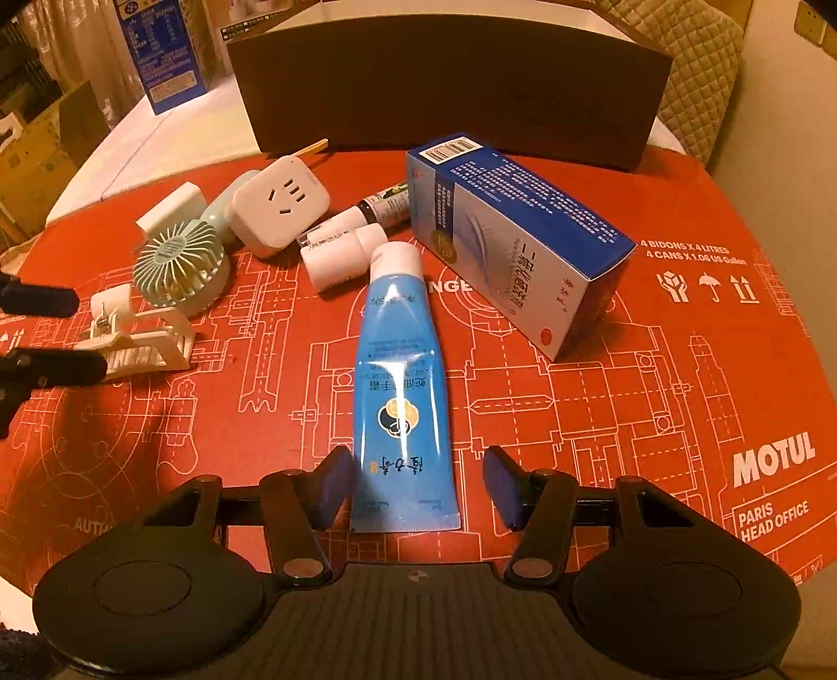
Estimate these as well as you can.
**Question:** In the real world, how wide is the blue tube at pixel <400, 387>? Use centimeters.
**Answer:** 4.2cm

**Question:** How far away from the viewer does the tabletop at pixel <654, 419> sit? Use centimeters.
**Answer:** Depth: 17.1cm.

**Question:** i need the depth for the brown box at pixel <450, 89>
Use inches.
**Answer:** About 9.3in.

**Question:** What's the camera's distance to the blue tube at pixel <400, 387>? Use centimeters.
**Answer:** The camera is 17.2cm from the blue tube at pixel <400, 387>.

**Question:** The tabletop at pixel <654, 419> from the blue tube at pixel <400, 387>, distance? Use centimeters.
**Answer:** 12.9cm or so.

